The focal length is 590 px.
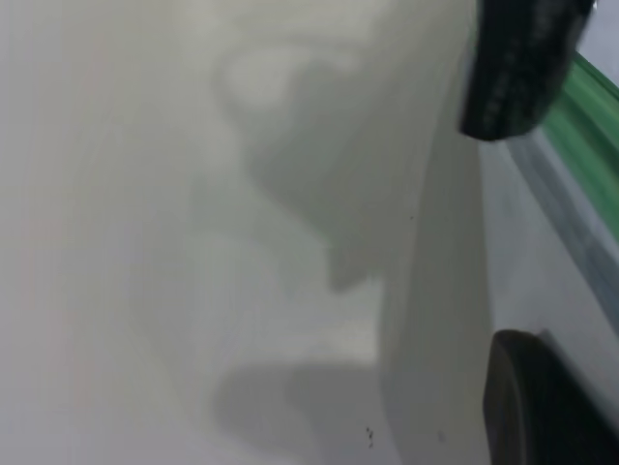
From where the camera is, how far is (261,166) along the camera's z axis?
10.47 inches

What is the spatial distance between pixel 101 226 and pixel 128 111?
0.178 feet

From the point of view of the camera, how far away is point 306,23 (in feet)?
0.92

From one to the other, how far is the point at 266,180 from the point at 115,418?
0.385ft

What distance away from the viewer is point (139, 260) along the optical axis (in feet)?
0.84

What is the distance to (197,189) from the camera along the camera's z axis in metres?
0.26

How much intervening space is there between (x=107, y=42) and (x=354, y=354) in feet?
0.60

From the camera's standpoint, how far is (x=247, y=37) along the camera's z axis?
0.28m

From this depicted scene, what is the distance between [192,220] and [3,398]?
0.343ft

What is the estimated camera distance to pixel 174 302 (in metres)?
0.25

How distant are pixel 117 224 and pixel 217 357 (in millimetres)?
73

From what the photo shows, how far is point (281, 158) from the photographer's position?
0.27 meters

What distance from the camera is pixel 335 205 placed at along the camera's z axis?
26.2cm

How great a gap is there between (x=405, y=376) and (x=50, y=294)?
15.3 cm

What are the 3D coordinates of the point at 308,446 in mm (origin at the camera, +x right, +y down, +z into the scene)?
(-3, 81, 235)

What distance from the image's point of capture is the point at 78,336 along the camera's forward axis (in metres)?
0.25

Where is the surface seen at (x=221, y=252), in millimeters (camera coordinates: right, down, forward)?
(-41, 6, 258)

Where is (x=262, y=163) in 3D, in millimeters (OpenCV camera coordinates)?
(-24, -34, 266)
